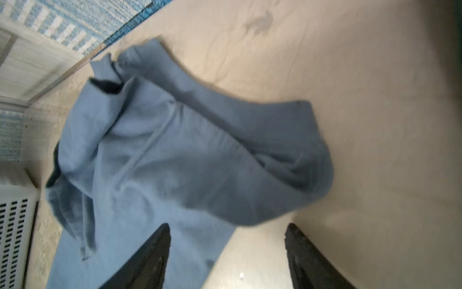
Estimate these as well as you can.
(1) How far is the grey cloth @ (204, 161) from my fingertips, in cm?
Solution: 5.0cm
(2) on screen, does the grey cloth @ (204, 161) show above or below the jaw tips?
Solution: above
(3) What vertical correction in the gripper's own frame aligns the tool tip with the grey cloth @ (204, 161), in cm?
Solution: 2.0cm up
